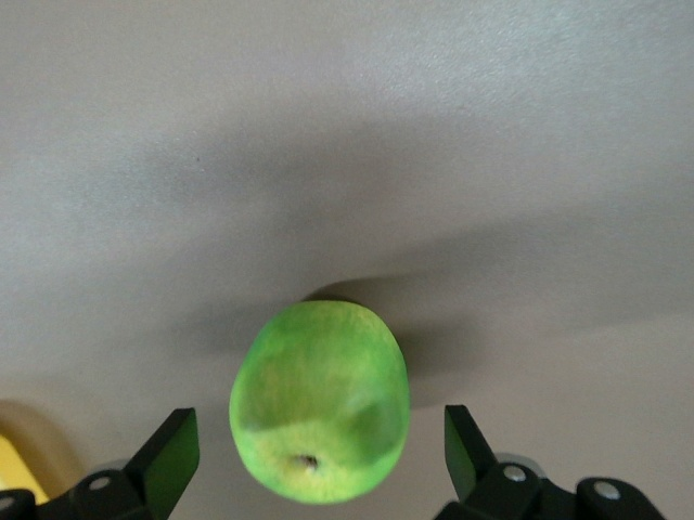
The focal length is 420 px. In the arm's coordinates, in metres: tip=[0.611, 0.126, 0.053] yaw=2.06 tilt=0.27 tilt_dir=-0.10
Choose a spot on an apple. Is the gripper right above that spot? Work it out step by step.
Apple: at (319, 403)
Going straight down, the gripper lands at: (321, 414)
Offset right in the image ≈ 0.000 m
Offset up in the image ≈ 0.011 m
Image right, in the arm's axes = (cos(yaw), sin(yaw)) = (cos(2.06), sin(2.06)) = (-0.470, 0.883)
Image up, in the arm's axes = (-sin(yaw), cos(yaw)) = (-0.883, -0.470)
Move = offset right · image right + offset up · image up = 0.000 · (-0.470, 0.883) + 0.011 · (-0.883, -0.470) = (-0.010, -0.005) m
New position = tip + move = (0.611, 0.126) + (-0.010, -0.005) = (0.601, 0.121) m
Distance to move = √((-0.010)² + (-0.005)²) = 0.011 m
Lined up (within 0.02 m)? 0.011 < 0.02, so yes
